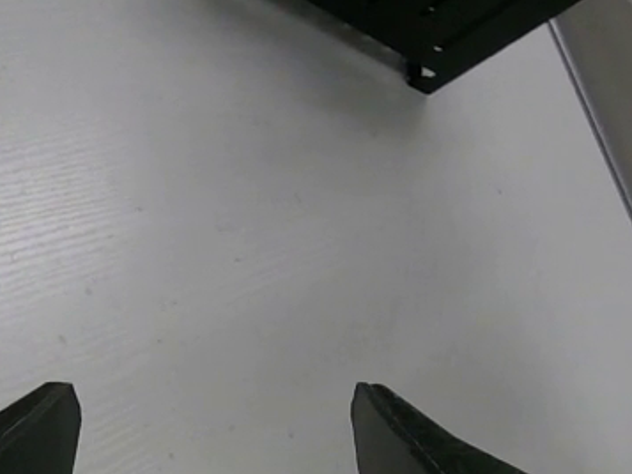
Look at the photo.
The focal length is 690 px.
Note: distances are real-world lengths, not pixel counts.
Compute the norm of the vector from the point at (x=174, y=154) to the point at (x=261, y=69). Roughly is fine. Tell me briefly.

Close to 9 centimetres.

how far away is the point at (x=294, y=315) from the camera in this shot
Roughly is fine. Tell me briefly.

Close to 36 centimetres.

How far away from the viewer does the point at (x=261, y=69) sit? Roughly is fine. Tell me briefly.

Around 40 centimetres.

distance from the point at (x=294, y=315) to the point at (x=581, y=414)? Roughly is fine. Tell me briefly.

It comes to 26 centimetres.

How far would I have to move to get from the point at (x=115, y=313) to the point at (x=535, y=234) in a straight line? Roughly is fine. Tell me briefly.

Somewhere around 35 centimetres.

